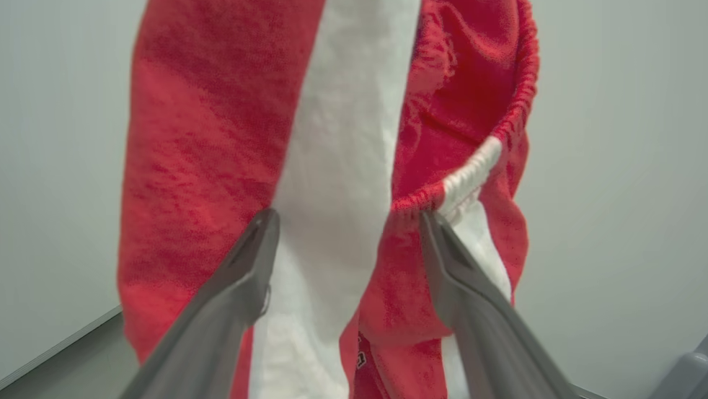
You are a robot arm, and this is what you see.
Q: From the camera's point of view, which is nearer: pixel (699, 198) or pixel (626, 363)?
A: pixel (699, 198)
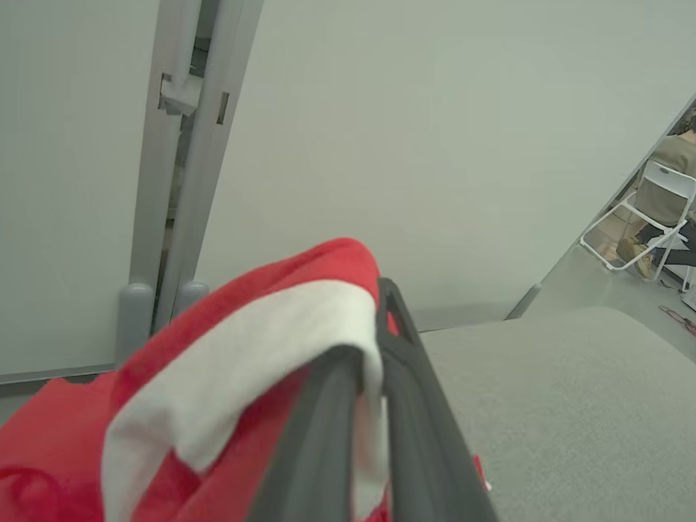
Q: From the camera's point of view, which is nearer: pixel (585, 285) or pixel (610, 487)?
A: pixel (610, 487)
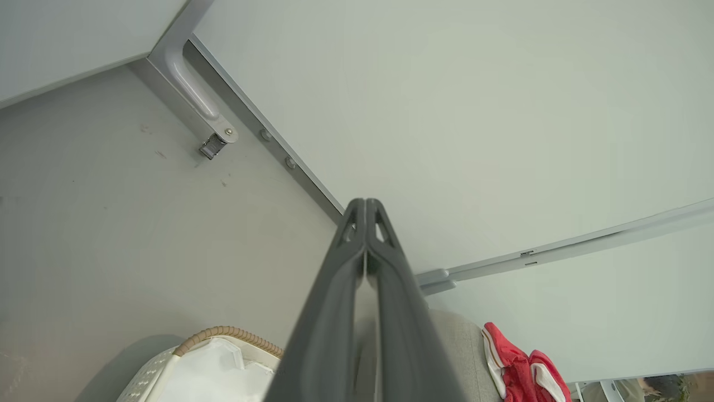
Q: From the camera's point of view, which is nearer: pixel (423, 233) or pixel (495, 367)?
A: pixel (495, 367)
